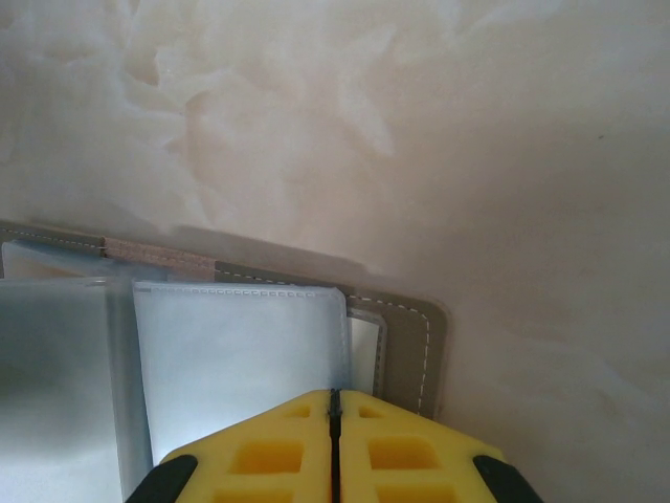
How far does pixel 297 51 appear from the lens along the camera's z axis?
0.300ft

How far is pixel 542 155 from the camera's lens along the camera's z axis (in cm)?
7.3

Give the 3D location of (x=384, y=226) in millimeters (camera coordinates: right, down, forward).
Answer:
(11, -6, 88)

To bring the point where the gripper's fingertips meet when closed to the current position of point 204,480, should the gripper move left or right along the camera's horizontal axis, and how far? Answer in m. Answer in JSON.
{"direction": "left", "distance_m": 0.019}

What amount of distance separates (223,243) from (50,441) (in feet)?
0.23

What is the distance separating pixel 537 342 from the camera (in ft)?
0.26

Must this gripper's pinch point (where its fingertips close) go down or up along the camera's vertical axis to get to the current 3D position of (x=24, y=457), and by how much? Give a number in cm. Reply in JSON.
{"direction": "down", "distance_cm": 1.8}

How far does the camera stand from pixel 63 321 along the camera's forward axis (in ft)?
0.35

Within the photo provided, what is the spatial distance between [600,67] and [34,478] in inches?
6.34

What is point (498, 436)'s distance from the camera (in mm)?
83

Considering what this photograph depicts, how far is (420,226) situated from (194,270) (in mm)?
64

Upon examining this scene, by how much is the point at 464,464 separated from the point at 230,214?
0.251 feet

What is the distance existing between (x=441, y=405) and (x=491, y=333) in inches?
0.76

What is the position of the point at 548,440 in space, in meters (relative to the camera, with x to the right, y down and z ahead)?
(0.041, 0.036, 0.079)

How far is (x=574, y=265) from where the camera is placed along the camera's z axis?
73 millimetres

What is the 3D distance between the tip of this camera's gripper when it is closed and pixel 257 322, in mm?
28

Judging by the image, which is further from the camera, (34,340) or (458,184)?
(34,340)

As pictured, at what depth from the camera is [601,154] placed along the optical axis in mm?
70

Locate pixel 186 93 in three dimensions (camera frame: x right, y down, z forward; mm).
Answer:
(-39, -42, 107)

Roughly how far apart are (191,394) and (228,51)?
86 millimetres

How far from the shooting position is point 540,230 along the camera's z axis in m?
0.07

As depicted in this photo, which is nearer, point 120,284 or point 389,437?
point 389,437

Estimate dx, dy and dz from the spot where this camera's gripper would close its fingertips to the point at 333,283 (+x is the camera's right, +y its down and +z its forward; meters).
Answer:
(-0.001, -0.029, 0.002)

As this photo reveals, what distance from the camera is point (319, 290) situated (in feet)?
0.30

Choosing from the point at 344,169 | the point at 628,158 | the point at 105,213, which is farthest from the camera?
the point at 105,213

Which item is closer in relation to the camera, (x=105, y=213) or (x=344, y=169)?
(x=344, y=169)

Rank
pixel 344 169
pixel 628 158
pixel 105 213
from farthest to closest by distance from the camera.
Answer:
pixel 105 213
pixel 344 169
pixel 628 158
